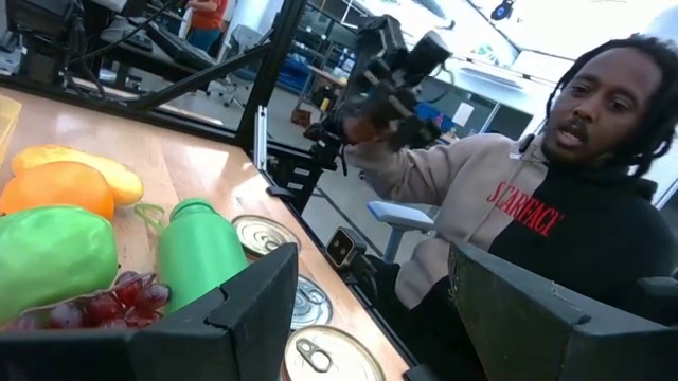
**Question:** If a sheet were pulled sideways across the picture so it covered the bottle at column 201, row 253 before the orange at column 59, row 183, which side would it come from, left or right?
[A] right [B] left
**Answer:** [A]

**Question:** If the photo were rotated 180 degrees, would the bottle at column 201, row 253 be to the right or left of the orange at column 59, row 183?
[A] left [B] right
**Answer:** [A]

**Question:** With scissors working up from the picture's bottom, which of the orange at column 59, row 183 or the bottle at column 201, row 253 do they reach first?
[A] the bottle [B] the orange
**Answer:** [A]

